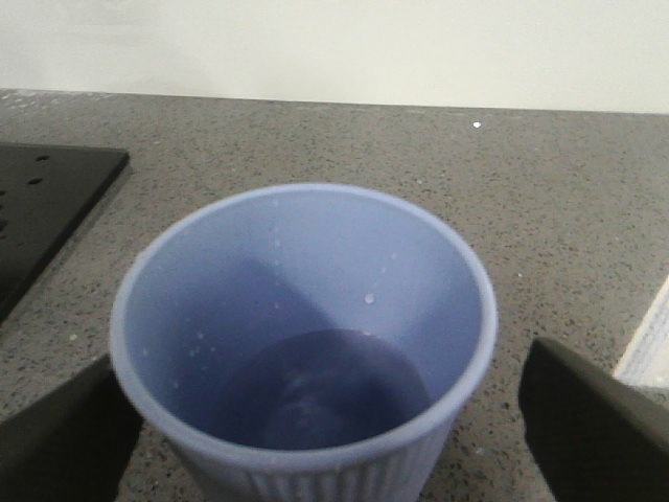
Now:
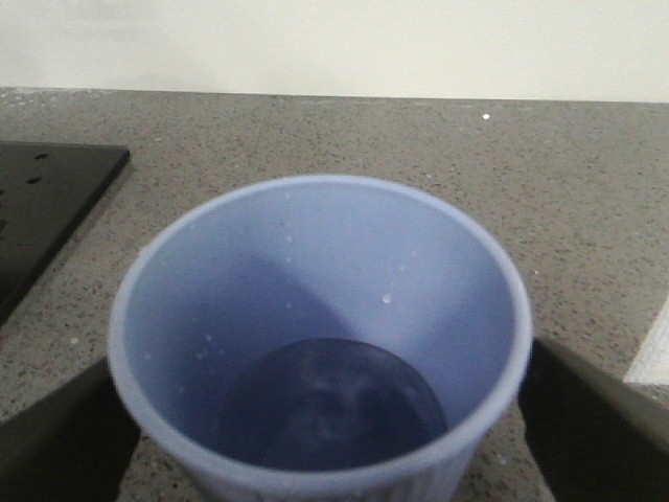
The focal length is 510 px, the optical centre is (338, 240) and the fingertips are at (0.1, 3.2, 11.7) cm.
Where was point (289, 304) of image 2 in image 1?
[277, 304]
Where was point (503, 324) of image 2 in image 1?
[472, 322]
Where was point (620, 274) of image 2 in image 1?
[600, 278]
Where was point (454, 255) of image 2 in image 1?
[430, 259]
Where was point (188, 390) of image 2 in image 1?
[182, 384]
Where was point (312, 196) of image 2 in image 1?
[298, 203]
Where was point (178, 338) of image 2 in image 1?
[172, 336]
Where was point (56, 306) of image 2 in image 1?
[56, 304]
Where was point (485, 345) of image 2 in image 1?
[457, 340]
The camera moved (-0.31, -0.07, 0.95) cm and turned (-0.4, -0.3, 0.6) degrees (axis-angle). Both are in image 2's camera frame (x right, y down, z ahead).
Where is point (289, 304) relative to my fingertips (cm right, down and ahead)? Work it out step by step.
Match in image 1: (277, 304)
Lens distortion: small
Corrected for the turn = (277, 304) rotated by (0.4, 0.3, -0.6) degrees = (280, 301)
Shift in x = 280 - 289 = -9 px, too small to triangulate
Depth ~ 14.8 cm
Right of the camera = (x - centre x) * depth / focal length = (289 - 338) * 14.8 / 510 = -1.4 cm
Down from the camera = (y - centre y) * depth / focal length = (304 - 240) * 14.8 / 510 = 1.9 cm
From the fingertips = (right, down, depth) - fingertips = (-1.4, 1.9, 14.8) - (0.1, 3.2, 11.7) = (-1.5, -1.3, 3.1) cm
Would the fingertips close on that exact spot? no
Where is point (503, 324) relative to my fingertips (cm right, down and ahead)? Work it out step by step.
Match in image 1: (472, 322)
Lens distortion: small
Corrected for the turn = (472, 322) rotated by (0.4, 0.3, -0.6) degrees = (476, 317)
Shift in x = 476 - 503 = -27 px
Pixels from centre = 476 - 338 = 138 px
Depth = (focal length * move right - pixels from centre * move ahead) / shift = (510 * (-0.31) - 138 * 0.95) / (-27) = (-158.1 - 131.1) / (-27) = -289.2 / (-27) = 10.7 cm
Right of the camera = (x - centre x) * depth / focal length = (503 - 338) * 10.7 / 510 = 3.5 cm
Down from the camera = (y - centre y) * depth / focal length = (324 - 240) * 10.7 / 510 = 1.8 cm
From the fingertips = (right, down, depth) - fingertips = (3.5, 1.8, 10.7) - (0.1, 3.2, 11.7) = (3.4, -1.4, -1.0) cm
Would the fingertips close on that exact spot? maybe
